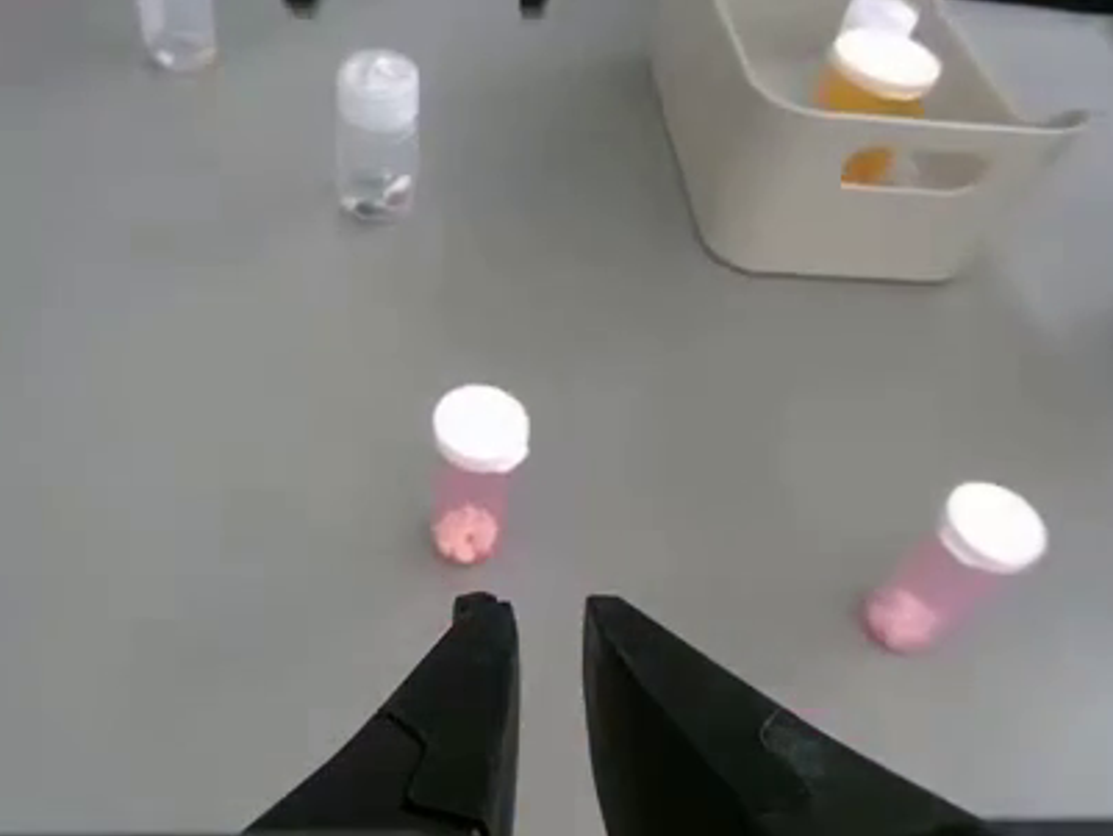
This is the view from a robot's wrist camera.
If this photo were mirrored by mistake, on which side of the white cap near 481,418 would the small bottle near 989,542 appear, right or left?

left

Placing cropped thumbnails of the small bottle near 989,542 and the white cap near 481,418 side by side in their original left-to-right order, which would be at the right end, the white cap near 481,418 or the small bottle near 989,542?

the small bottle

